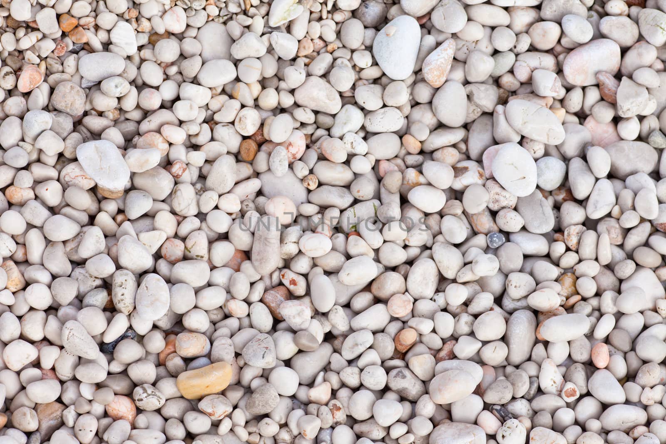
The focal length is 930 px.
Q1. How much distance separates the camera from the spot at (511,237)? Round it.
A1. about 59 cm

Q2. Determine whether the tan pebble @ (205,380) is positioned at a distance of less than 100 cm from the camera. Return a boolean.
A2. true

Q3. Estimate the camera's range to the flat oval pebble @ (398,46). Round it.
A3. about 59 cm

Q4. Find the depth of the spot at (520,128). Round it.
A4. about 59 cm

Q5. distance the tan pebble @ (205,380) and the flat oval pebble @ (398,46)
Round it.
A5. about 24 cm

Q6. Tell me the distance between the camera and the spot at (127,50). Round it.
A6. about 58 cm

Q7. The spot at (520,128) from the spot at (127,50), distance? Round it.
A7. about 25 cm

